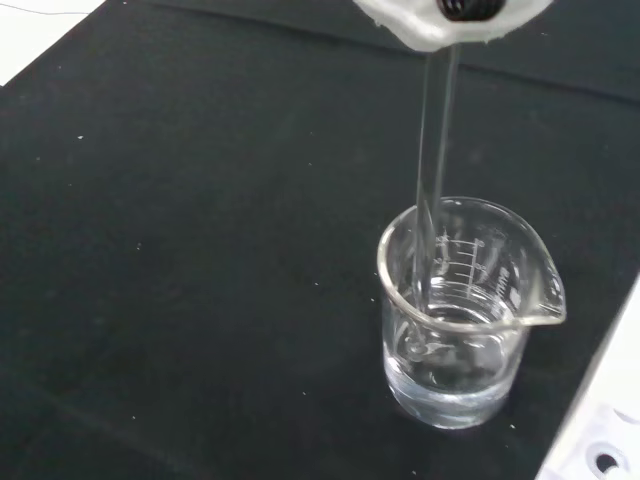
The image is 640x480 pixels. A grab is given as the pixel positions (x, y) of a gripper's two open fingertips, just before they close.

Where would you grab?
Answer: [[362, 281], [574, 317]]

